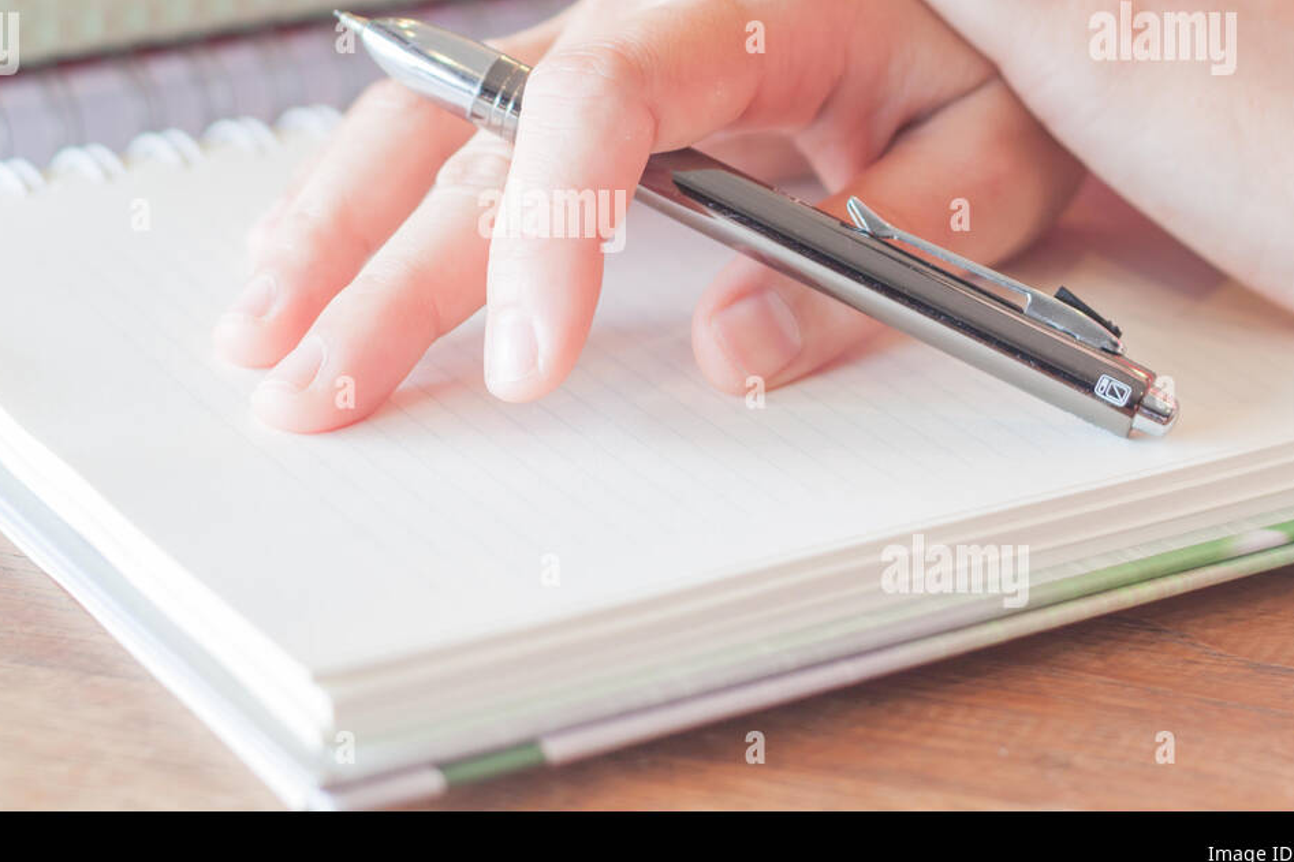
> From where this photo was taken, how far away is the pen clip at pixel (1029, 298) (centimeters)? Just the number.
42.6
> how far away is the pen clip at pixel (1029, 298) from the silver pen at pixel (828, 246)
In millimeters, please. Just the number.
29
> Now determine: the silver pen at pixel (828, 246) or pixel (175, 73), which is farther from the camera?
pixel (175, 73)
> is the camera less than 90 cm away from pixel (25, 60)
yes
